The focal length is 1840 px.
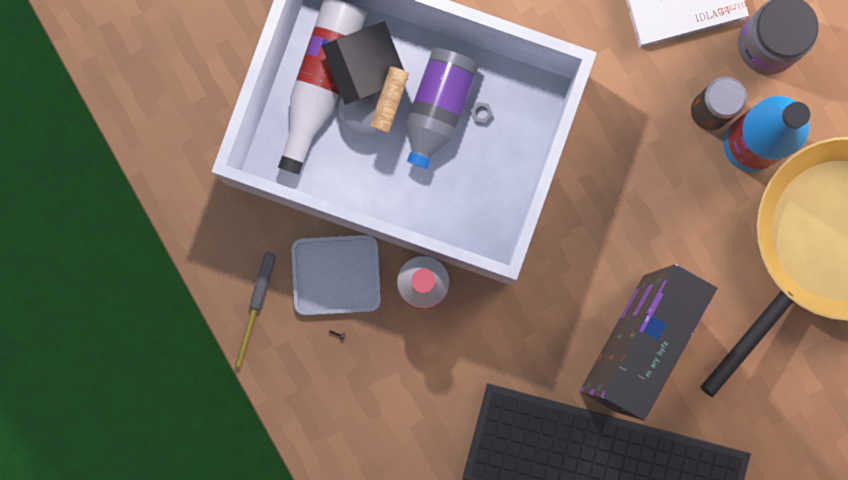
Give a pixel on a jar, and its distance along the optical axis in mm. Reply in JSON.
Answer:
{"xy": [778, 35], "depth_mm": 2318}

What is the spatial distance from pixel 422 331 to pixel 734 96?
1.671 ft

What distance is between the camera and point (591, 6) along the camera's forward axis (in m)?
2.457

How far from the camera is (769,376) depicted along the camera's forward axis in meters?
2.426

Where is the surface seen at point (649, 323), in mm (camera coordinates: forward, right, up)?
(2118, 260, -96)

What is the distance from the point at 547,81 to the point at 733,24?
261 millimetres

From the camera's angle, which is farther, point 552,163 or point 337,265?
point 337,265

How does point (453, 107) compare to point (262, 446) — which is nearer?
point (453, 107)

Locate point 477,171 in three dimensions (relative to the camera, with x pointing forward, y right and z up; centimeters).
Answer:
(244.0, 7.1, 9.1)

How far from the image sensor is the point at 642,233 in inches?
95.98

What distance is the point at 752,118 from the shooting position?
2253 millimetres

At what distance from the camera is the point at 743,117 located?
2317 mm

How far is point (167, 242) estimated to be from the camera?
7.995 feet

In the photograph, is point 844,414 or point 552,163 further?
point 844,414

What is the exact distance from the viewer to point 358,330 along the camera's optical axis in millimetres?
2430

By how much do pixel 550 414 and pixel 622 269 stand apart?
0.215 m

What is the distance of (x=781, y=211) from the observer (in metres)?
2.436

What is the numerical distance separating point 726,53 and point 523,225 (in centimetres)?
39.7
